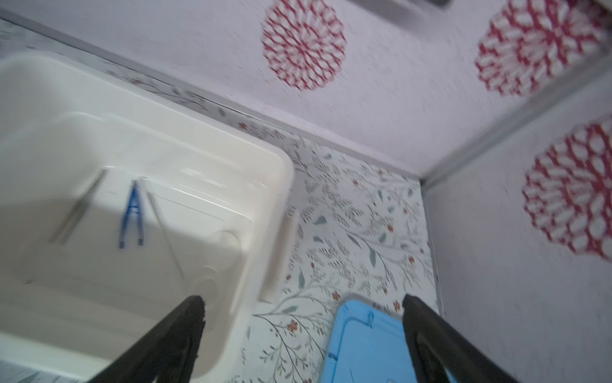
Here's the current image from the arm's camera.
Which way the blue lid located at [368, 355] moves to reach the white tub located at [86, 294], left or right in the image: left.
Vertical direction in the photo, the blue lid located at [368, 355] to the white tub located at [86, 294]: up.
